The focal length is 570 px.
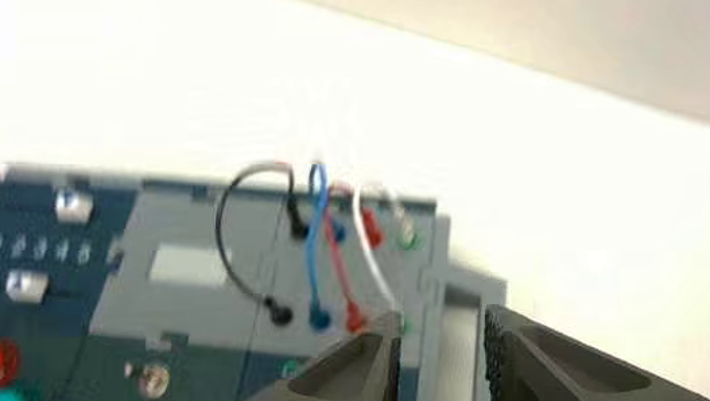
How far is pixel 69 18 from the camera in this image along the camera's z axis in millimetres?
607

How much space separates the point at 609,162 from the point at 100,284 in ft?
1.279

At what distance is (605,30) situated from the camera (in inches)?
17.57

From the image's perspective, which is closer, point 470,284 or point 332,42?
point 470,284

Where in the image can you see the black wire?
(220, 234)

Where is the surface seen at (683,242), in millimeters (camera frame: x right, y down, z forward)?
(255, 33, 421)

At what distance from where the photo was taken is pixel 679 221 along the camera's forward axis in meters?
0.430

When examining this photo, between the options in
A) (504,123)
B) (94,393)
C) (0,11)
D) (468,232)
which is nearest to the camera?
(94,393)

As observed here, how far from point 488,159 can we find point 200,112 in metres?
0.258

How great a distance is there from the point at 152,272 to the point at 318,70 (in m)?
0.259

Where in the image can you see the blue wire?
[314, 229]

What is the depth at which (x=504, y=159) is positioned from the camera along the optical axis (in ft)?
1.556

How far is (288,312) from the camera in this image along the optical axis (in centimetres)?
33.6

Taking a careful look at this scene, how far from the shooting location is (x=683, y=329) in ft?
1.276

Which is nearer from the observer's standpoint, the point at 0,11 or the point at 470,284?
the point at 470,284

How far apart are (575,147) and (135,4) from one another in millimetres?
454

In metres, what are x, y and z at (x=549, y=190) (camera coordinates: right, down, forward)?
(0.159, -0.008, 0.456)

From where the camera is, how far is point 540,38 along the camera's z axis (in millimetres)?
482

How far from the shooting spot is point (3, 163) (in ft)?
1.716
